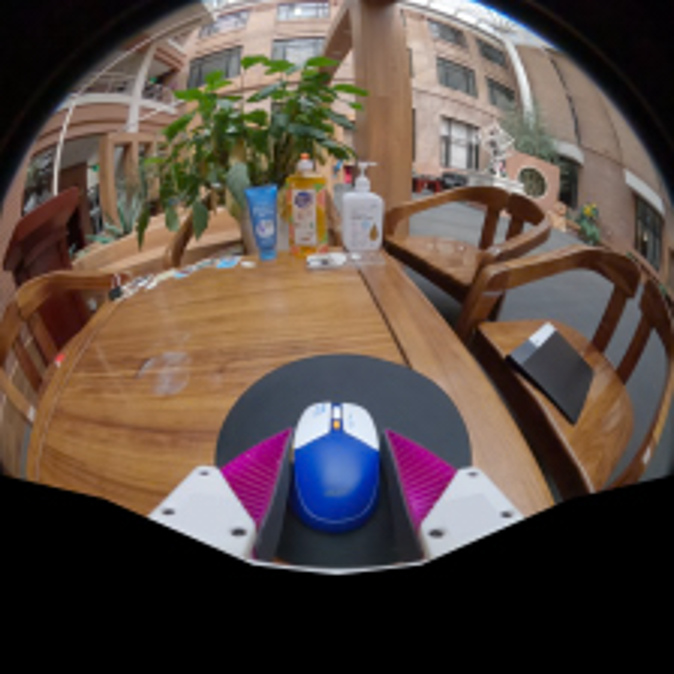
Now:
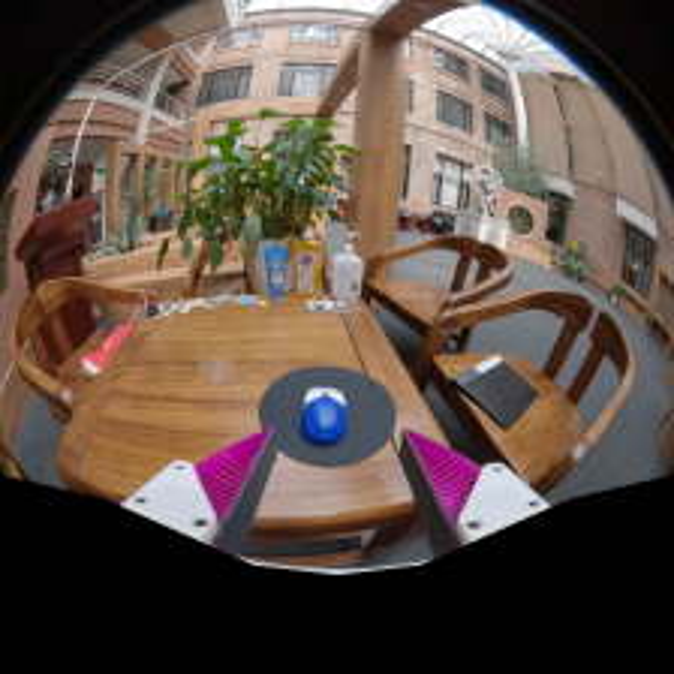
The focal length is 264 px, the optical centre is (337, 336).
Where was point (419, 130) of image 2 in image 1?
[422, 94]
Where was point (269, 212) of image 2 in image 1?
[262, 166]
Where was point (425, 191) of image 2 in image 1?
[434, 152]
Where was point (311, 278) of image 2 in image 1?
[312, 224]
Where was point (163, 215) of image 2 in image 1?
hidden
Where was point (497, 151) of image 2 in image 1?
[504, 115]
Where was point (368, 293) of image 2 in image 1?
[388, 248]
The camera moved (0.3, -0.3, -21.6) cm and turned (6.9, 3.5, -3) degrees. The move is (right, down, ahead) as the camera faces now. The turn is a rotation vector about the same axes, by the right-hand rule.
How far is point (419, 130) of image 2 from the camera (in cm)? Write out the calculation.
Same point in image 1: (422, 94)
Lens distortion: too large to triangulate
Depth by eye ~ 578.0 cm
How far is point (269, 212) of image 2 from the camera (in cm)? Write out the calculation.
Same point in image 1: (262, 166)
Lens distortion: too large to triangulate
Depth by eye ~ 102.7 cm
